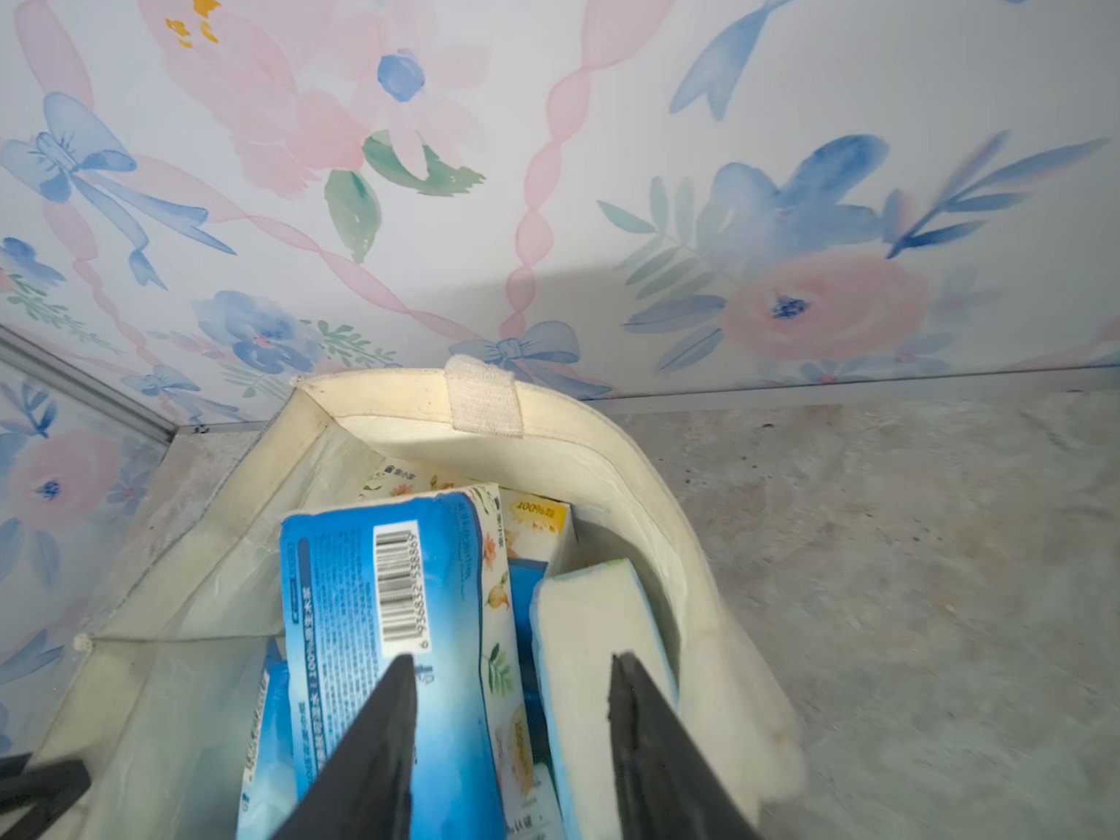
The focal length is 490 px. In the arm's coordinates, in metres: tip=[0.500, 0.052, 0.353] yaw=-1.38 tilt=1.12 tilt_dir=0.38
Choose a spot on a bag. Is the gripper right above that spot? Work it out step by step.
Bag: pixel (154, 720)
Going straight down, the gripper lands at: (696, 757)
Error right in the image ~ -0.249 m
Error up in the image ~ 0.007 m
Image right, in the arm's axes = (cos(yaw), sin(yaw)) = (cos(-1.38), sin(-1.38)) = (0.190, -0.982)
Image up, in the arm's axes = (-sin(yaw), cos(yaw)) = (0.982, 0.190)
Move = error right * image right + error up * image up = -0.249 * (0.190, -0.982) + 0.007 * (0.982, 0.190) = (-0.040, 0.246) m
New position = tip + move = (0.500, 0.052) + (-0.040, 0.246) = (0.460, 0.298) m
Distance to move = sqrt((-0.040)**2 + 0.246**2) = 0.249 m
Lined up (within 0.02 m)? 0.249 >= 0.02, so no
